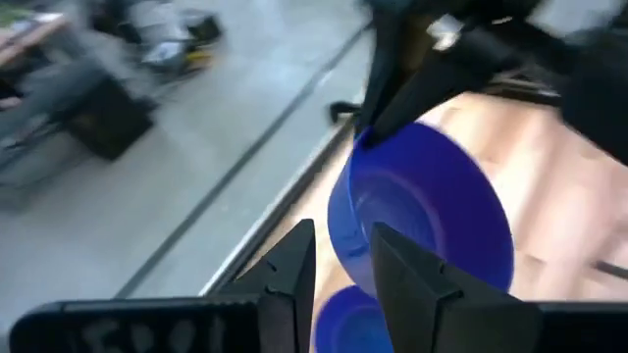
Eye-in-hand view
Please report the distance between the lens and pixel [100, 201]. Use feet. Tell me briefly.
I'd say 7.4ft.
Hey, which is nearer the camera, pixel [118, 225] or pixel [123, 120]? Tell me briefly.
The closer one is pixel [118, 225].
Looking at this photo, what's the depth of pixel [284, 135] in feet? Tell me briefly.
The depth is 7.0ft.
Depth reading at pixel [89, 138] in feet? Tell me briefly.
Maybe 7.5ft.
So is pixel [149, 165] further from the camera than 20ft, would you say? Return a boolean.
False
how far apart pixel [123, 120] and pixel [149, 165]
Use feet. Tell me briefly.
1.4ft or so.
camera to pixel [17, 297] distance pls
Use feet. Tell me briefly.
6.3ft or so.
